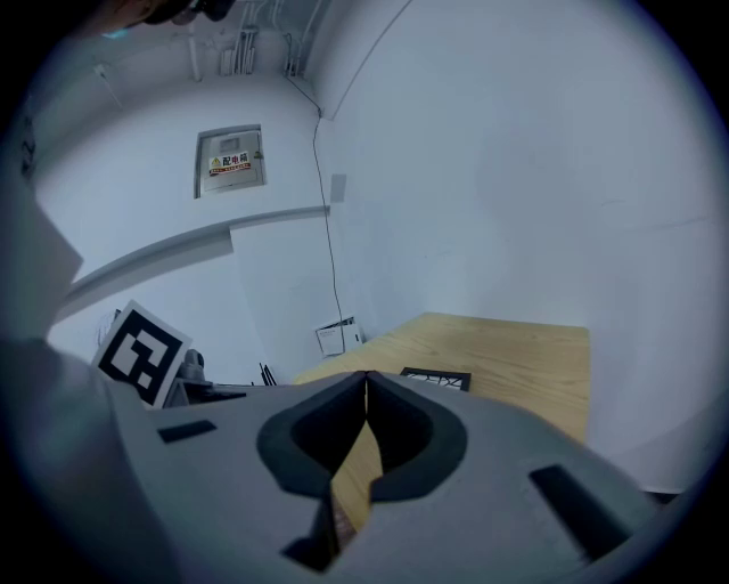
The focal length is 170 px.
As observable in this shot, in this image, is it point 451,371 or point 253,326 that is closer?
point 451,371

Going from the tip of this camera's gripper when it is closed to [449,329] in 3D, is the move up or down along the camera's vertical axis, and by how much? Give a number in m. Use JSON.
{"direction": "down", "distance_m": 0.087}

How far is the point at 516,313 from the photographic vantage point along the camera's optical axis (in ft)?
1.395

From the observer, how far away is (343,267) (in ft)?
3.900

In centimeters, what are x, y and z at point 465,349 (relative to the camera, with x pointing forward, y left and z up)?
(39.6, -25.6, -16.2)

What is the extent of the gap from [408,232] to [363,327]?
30.01 inches

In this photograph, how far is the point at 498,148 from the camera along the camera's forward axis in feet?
1.086

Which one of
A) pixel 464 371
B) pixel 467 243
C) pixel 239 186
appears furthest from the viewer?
pixel 239 186

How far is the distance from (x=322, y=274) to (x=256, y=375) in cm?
83.1

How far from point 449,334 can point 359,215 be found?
0.837 meters

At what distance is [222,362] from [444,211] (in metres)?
1.465

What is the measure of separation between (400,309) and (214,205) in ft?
4.077

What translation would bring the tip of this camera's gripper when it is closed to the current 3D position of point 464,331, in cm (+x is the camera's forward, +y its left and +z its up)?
(38.1, -31.3, -8.6)

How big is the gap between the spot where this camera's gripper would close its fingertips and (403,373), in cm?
31.0

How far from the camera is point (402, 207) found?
710mm

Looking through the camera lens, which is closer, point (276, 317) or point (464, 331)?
point (464, 331)

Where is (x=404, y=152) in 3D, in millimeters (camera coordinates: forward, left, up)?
(600, -160, 561)

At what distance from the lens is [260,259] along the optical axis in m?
0.939

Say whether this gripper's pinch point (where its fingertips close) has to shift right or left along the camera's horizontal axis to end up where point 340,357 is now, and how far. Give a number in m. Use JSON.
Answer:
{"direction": "left", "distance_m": 0.080}

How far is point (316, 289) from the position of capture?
1097mm

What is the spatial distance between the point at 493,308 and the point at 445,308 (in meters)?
0.197

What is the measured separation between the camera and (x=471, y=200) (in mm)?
460

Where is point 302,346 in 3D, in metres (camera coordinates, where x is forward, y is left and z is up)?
(1.048, 0.416, -0.385)

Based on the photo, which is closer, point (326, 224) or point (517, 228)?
point (517, 228)

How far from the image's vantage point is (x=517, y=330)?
38.4 centimetres

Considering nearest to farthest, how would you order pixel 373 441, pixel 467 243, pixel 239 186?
pixel 373 441 → pixel 467 243 → pixel 239 186

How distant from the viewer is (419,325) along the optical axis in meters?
0.629
